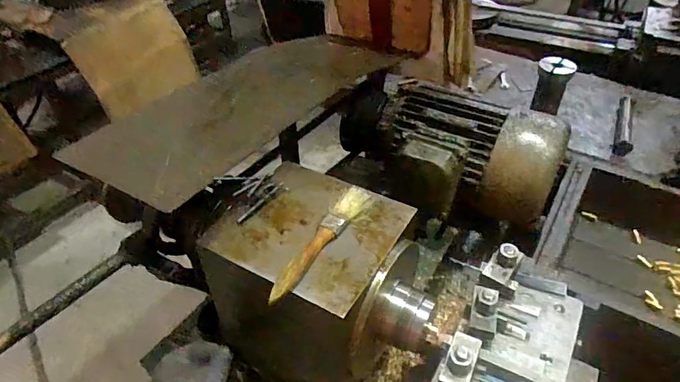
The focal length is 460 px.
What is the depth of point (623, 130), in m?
0.86
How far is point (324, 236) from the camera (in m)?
0.43
